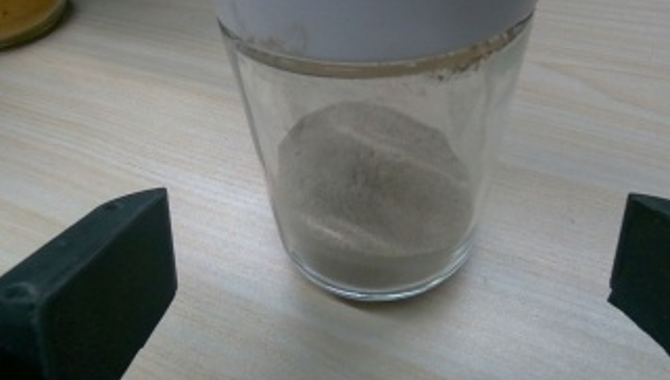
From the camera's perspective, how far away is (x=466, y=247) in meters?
0.149

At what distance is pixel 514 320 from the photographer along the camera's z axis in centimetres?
14.8

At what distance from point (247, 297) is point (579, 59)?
0.211 m

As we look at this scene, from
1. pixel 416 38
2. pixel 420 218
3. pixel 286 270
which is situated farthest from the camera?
pixel 286 270

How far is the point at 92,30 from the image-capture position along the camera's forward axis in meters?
0.295

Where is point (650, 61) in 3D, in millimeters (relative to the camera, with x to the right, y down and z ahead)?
(168, -68, 232)

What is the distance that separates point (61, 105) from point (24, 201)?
0.217 ft

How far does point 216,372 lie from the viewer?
0.146 meters

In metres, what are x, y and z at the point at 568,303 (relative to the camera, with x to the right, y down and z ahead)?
(0.078, 0.038, 0.150)

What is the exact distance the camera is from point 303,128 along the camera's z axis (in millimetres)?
104

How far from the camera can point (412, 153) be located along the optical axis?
105 mm

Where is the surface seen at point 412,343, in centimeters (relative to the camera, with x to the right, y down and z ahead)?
(2.5, 4.9, 14.6)

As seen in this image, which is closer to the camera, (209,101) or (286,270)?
(286,270)

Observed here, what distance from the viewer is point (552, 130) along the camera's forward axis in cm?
20.4

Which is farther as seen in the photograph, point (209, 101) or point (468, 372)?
point (209, 101)

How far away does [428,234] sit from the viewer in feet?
0.425

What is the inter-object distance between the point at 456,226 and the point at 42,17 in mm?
310

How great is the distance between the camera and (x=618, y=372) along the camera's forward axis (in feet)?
0.443

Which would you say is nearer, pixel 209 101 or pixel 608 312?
pixel 608 312

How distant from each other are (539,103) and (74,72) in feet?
0.842

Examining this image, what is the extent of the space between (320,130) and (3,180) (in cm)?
18.3

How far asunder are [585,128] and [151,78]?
22.6cm

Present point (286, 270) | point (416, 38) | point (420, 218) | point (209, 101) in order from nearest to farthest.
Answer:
point (416, 38) < point (420, 218) < point (286, 270) < point (209, 101)
